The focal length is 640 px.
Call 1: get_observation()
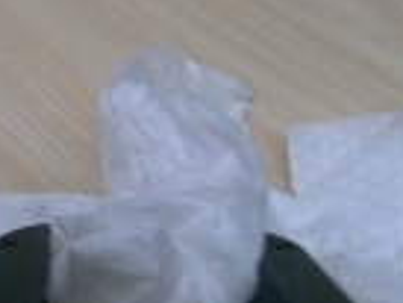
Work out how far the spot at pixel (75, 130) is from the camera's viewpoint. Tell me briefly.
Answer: Roughly 6.0in.
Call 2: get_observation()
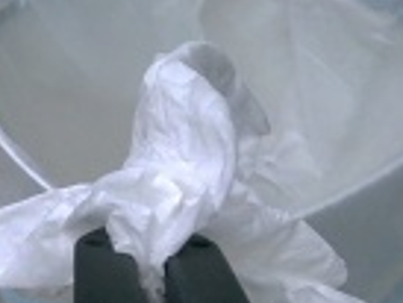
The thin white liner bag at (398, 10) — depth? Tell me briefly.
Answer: Roughly 12.4in from the viewpoint.
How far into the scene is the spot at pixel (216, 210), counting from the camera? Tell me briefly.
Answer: It's about 4.5in away.
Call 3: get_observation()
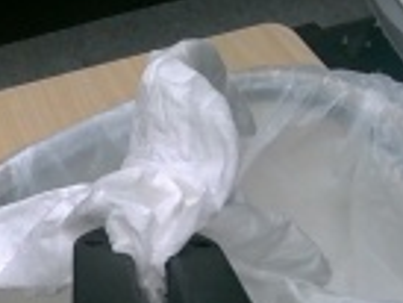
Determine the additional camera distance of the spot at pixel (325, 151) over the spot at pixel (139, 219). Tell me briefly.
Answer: I'd say 7.0in.
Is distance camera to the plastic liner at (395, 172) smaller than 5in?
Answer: No
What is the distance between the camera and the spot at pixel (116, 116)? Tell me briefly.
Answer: About 9.7in from the camera.
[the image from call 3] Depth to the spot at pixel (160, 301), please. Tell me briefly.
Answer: About 3.7in from the camera.
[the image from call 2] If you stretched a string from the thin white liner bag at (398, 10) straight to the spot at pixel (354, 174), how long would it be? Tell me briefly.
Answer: The distance is about 3.3in.
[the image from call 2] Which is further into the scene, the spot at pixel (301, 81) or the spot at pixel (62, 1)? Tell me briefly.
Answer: The spot at pixel (301, 81) is further away.
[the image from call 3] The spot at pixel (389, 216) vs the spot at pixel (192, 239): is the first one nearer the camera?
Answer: No
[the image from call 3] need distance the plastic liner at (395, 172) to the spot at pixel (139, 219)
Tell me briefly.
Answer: It's about 6.9in.
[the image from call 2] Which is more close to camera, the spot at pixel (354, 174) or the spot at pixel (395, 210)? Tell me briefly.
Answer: the spot at pixel (395, 210)
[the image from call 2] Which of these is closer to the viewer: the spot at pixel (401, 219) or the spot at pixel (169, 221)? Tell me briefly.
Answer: Going with the spot at pixel (169, 221).
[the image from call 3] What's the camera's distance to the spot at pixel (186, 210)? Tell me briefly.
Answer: Roughly 4.4in.
